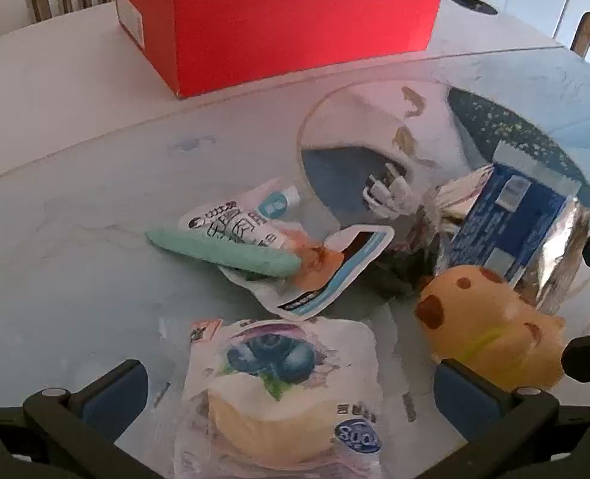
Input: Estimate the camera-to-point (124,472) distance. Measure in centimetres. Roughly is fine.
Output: 6 centimeters
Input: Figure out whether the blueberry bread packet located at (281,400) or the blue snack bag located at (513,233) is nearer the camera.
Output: the blueberry bread packet
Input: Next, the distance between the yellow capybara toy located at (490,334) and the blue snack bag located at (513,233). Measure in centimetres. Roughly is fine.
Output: 7 centimeters
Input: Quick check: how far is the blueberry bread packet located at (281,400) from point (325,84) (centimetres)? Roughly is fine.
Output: 29 centimeters
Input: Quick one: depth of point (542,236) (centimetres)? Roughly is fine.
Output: 20 centimeters
